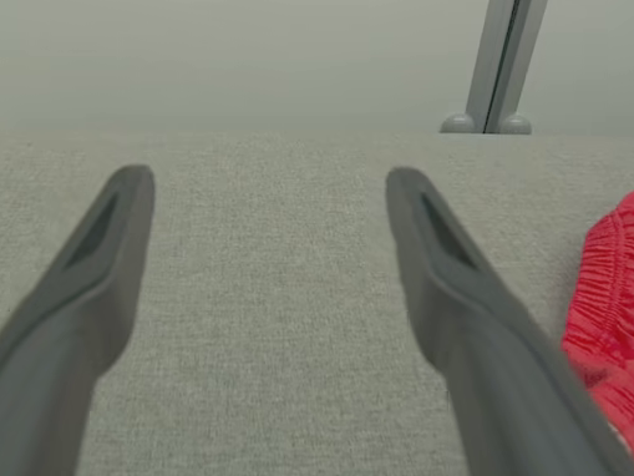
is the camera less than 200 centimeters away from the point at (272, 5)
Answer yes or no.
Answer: yes
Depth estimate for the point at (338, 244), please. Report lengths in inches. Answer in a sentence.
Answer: Measured from the camera, the point at (338, 244) is 12.6 inches away.
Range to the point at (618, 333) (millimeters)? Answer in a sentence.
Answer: From the viewpoint of this photo, the point at (618, 333) is 256 millimeters away.
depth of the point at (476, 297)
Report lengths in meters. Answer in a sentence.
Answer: The camera sees the point at (476, 297) at a depth of 0.080 meters.
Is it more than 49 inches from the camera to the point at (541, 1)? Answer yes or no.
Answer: no
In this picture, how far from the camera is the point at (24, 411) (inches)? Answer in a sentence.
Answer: The point at (24, 411) sits 2.6 inches from the camera.
